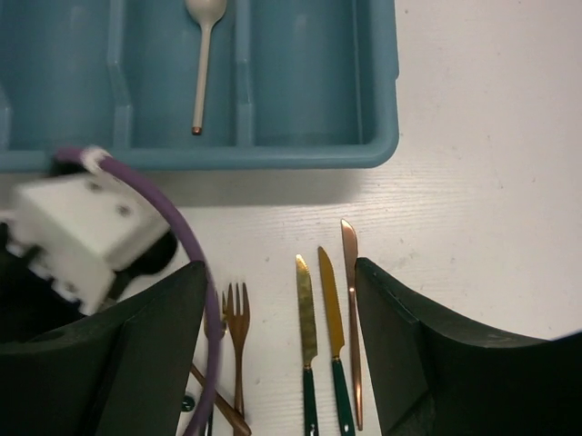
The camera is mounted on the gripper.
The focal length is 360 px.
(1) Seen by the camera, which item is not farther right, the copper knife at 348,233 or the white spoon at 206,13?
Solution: the white spoon
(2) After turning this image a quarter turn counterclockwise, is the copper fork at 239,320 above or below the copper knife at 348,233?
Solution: below
